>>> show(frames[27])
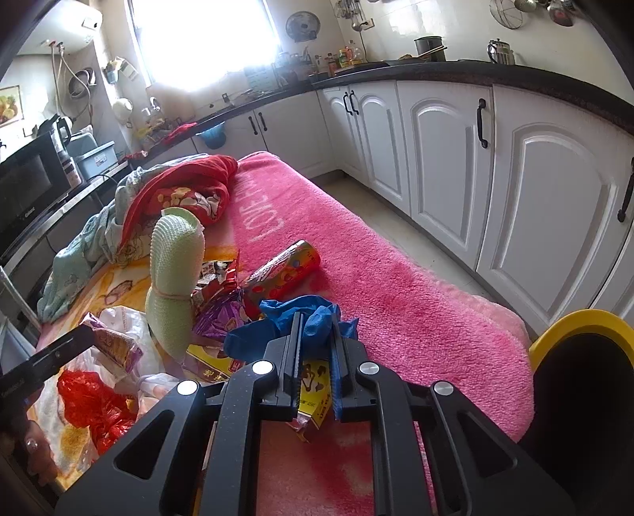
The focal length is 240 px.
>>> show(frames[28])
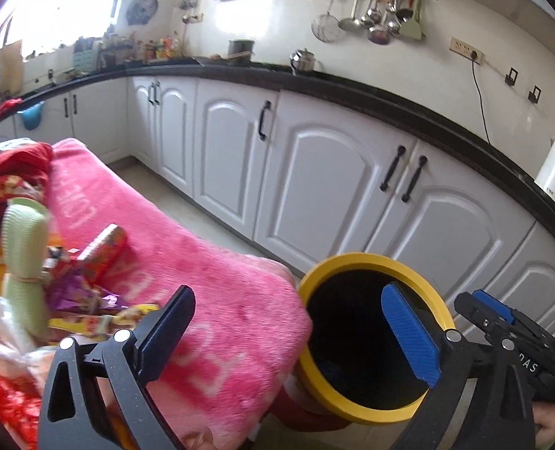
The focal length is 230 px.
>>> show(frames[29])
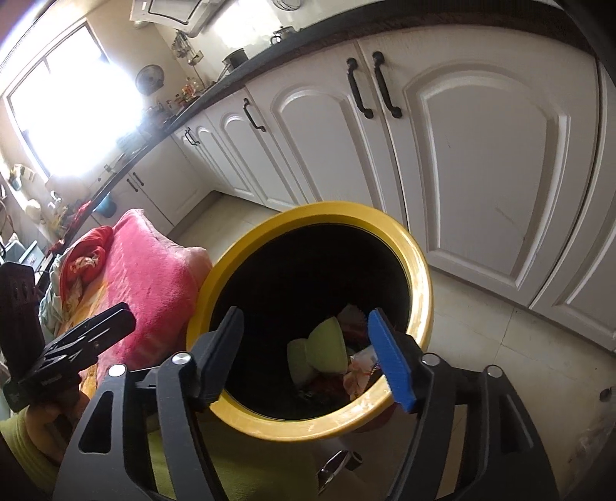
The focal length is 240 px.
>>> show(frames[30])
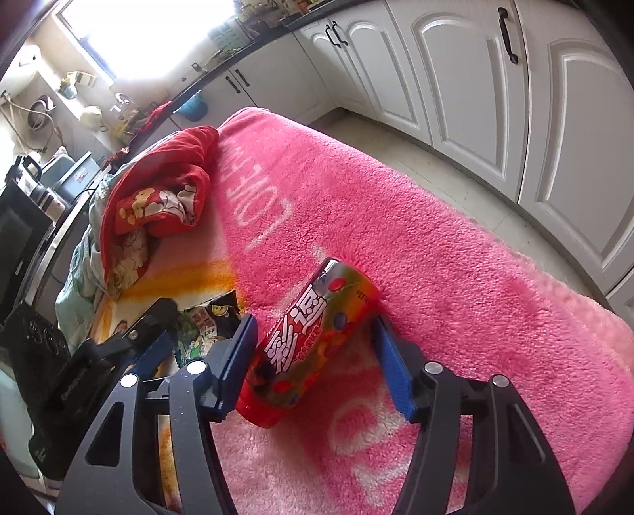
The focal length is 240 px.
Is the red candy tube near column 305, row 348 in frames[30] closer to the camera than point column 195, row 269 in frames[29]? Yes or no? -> yes
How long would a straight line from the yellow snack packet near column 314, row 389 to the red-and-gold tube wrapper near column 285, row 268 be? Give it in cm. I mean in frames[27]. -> 11.3
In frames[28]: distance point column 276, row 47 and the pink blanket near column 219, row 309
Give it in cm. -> 136.6
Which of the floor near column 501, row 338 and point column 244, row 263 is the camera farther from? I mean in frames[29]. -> floor near column 501, row 338
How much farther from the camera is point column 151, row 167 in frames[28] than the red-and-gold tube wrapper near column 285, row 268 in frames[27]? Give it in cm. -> 105.6
